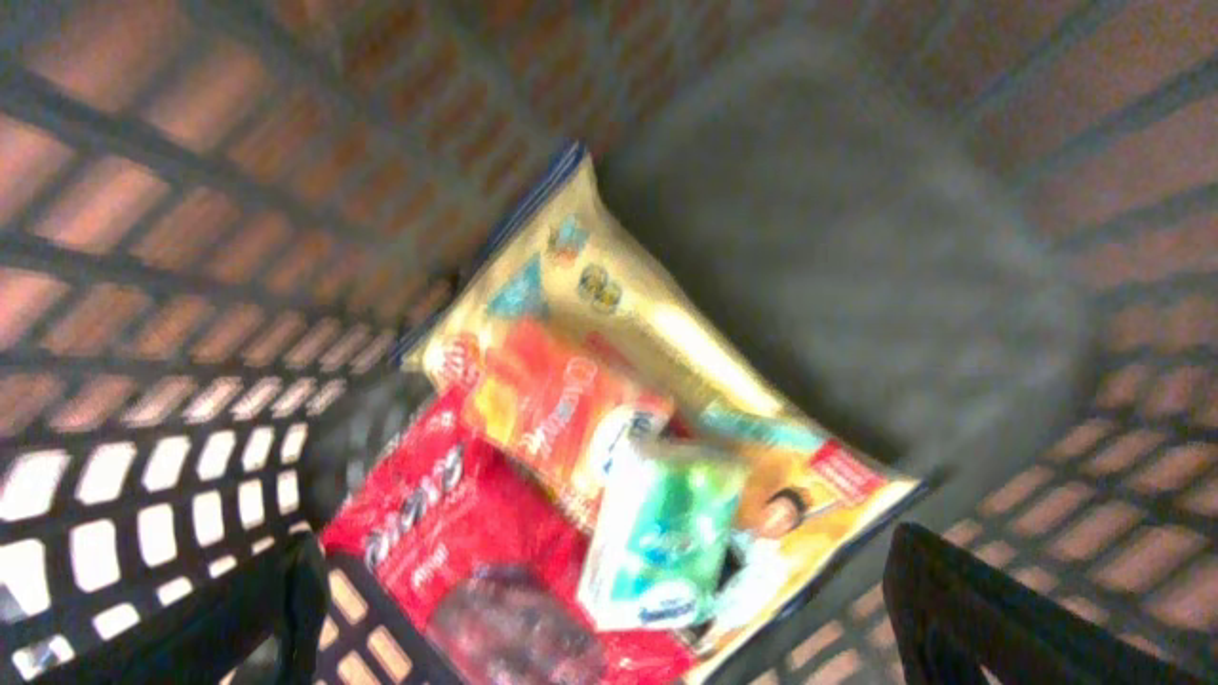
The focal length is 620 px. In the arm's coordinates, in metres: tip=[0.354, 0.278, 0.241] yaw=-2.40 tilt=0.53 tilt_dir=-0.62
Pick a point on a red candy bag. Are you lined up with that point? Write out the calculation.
Red candy bag: pixel (459, 533)
Where the gripper would land: (653, 460)
Gap right in the image ≈ -0.088 m
Gap up in the image ≈ -0.039 m
Image right, in the arm's axes = (cos(yaw), sin(yaw)) = (cos(-2.40), sin(-2.40)) = (-0.737, -0.675)
Image up, in the arm's axes = (-sin(yaw), cos(yaw)) = (0.675, -0.737)
Move = gap right × image right + gap up × image up = -0.088 × (-0.737, -0.675) + (-0.039) × (0.675, -0.737) = (0.039, 0.088) m
Target = tip + move = (0.354, 0.278) + (0.039, 0.088) = (0.393, 0.366) m
Distance to move = √(0.039² + 0.088²) = 0.096 m
Lined up (within 0.02 m)? 0.096 ≥ 0.02, so no
